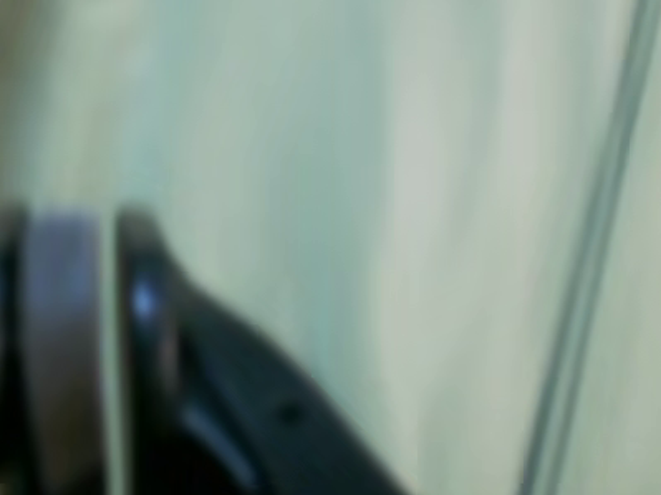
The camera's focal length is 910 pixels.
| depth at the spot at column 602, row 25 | 281 millimetres. |
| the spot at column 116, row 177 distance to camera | 218 millimetres. |
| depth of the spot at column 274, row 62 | 242 millimetres. |
